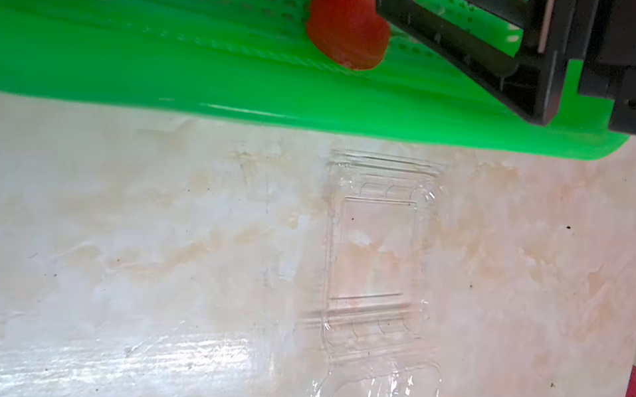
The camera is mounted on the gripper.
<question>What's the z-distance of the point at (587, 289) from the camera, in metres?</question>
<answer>The depth is 0.471 metres.</answer>
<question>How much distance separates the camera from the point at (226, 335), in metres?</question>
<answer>The depth is 0.243 metres.</answer>
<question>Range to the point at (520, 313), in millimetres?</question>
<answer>I'd estimate 408 millimetres.</answer>
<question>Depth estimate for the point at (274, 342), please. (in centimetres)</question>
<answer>I'd say 26.2 centimetres.</answer>
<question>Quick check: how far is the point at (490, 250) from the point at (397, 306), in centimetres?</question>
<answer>About 10.2 centimetres.</answer>
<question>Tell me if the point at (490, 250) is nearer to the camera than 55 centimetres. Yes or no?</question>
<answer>yes</answer>
